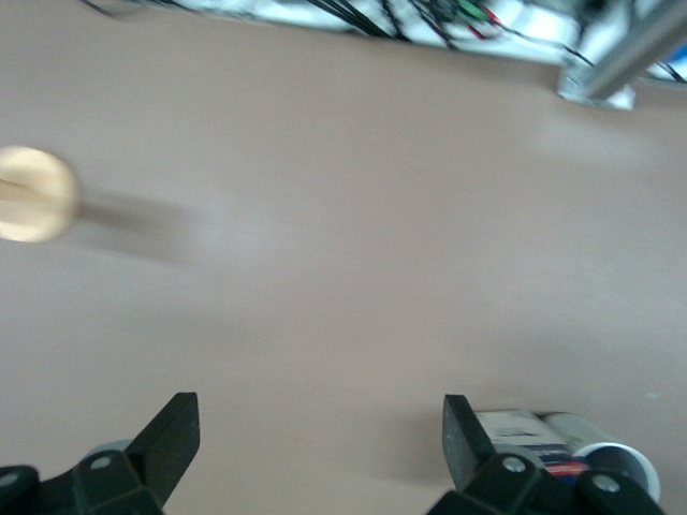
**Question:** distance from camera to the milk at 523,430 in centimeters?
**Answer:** about 43.5 cm

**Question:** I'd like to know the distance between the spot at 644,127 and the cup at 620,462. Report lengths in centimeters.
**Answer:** about 37.5 cm

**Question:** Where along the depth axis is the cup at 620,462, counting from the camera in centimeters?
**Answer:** about 40.4 cm

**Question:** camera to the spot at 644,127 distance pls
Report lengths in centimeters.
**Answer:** about 48.6 cm

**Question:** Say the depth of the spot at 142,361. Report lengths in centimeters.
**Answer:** about 51.5 cm

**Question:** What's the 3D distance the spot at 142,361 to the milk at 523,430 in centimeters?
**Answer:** about 45.1 cm

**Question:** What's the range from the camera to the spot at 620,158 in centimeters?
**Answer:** about 48.6 cm

